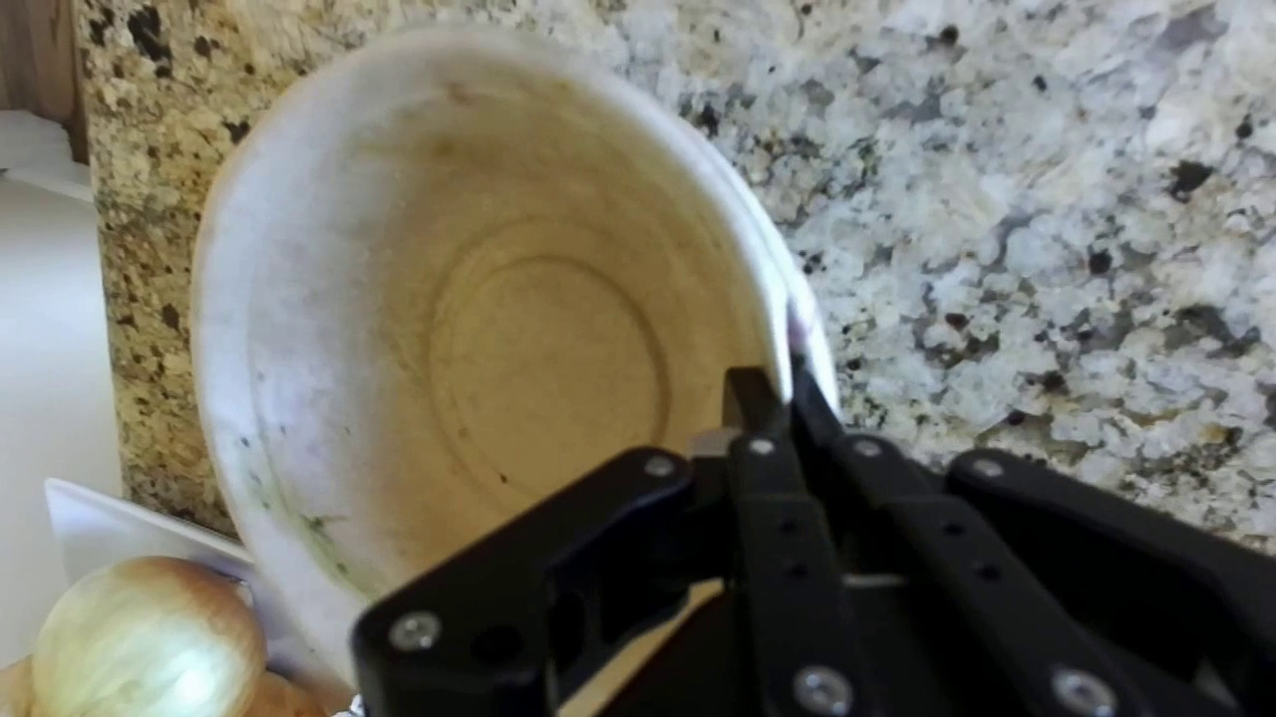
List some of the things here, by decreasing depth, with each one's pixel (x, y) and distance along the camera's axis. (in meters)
white tray: [93, 531]; 0.350 m
yellow onion: [153, 636]; 0.298 m

